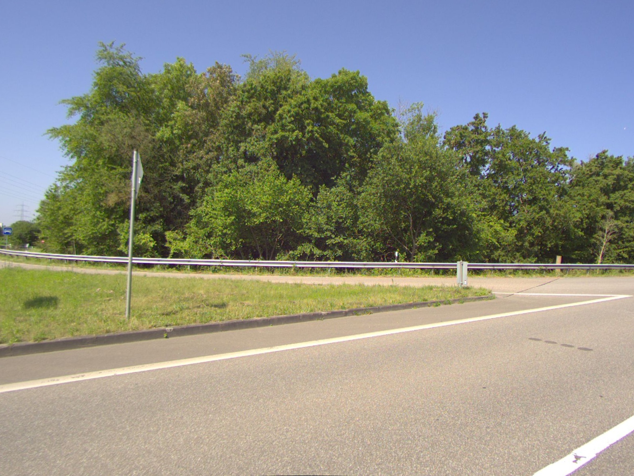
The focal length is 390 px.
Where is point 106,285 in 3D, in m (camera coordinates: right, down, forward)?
(-5.52, 1.19, 10.10)

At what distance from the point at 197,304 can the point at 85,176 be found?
28.9 metres

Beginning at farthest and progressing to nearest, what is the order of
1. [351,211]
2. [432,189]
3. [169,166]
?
1. [169,166]
2. [351,211]
3. [432,189]

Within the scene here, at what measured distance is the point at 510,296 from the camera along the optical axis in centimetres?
1216

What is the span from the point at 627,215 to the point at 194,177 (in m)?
49.4

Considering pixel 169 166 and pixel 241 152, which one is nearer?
pixel 241 152

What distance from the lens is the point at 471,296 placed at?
1178 centimetres

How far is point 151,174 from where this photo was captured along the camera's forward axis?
1370 inches

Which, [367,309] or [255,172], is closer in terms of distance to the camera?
[367,309]

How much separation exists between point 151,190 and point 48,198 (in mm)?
14344

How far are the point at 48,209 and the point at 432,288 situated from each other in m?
41.1

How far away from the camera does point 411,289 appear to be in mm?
11872

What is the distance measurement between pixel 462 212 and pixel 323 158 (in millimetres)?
12040

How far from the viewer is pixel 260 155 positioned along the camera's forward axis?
32.4 m

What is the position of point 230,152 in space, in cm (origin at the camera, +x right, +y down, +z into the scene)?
(-740, -708, 3342)

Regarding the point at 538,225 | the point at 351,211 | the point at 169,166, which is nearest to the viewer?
the point at 351,211

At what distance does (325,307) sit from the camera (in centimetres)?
841

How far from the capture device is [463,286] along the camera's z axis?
12.2 m

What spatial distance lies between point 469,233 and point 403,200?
5.41 metres

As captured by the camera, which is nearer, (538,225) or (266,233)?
(266,233)

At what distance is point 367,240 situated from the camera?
30.2 meters

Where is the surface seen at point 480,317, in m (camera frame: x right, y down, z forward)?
(3.47, 1.63, 8.35)

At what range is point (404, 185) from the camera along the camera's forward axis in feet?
81.6
